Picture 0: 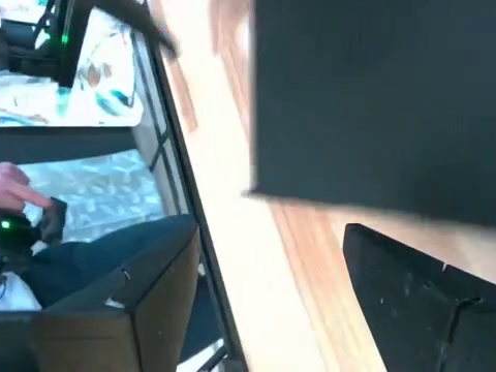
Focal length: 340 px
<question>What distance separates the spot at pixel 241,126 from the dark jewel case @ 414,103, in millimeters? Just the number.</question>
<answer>97</answer>
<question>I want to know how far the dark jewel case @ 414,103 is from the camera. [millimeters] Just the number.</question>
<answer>113</answer>
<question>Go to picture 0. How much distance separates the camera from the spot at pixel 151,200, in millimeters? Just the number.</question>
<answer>2416</answer>
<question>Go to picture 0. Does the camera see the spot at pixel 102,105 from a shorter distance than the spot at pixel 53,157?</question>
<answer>no</answer>
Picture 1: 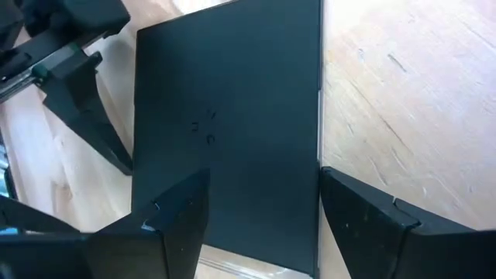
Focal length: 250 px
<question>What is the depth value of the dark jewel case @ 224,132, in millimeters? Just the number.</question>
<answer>141</answer>
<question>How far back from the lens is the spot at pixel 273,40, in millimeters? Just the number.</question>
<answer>125</answer>
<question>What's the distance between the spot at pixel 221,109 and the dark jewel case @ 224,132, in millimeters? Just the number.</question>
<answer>14</answer>
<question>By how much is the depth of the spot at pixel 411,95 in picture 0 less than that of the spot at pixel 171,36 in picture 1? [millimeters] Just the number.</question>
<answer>48</answer>
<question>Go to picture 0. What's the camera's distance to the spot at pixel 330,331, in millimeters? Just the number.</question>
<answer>149</answer>
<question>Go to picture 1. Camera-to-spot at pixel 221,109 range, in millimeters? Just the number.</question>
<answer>143</answer>
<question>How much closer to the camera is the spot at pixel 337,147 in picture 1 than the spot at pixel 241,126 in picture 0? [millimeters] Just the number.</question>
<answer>83</answer>
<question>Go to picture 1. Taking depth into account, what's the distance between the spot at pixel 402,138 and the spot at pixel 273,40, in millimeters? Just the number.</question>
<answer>73</answer>
